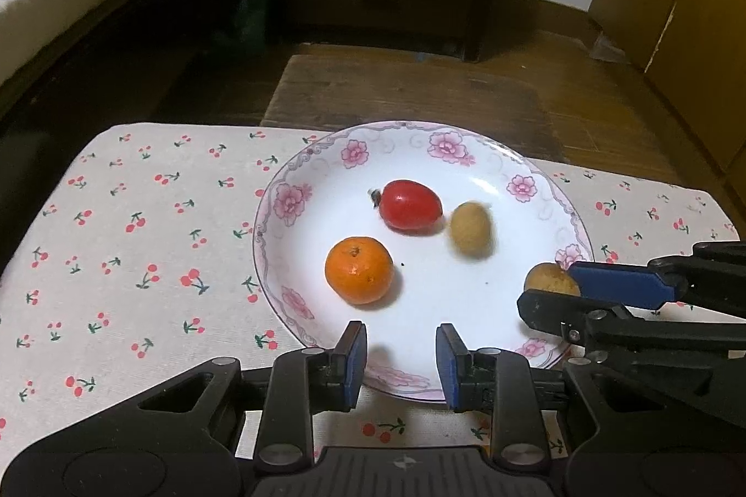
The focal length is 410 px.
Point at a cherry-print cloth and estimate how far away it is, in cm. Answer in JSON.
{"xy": [131, 253], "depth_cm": 21.1}
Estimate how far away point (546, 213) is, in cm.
24.7
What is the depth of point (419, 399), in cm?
15.6
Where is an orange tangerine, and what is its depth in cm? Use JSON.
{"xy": [359, 271], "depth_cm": 19.4}
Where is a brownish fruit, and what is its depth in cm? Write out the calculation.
Pixel: (470, 227)
Edges: (470, 201), (470, 259)
Apparent size = 259 - 201 = 58 px
Actual size ≈ 3.4 cm
Depth = focal length × actual size / apparent size = 410 × 3.4 / 58 = 24.0 cm
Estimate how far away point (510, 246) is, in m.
0.25
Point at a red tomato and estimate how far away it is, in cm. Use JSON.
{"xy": [410, 205], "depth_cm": 23.1}
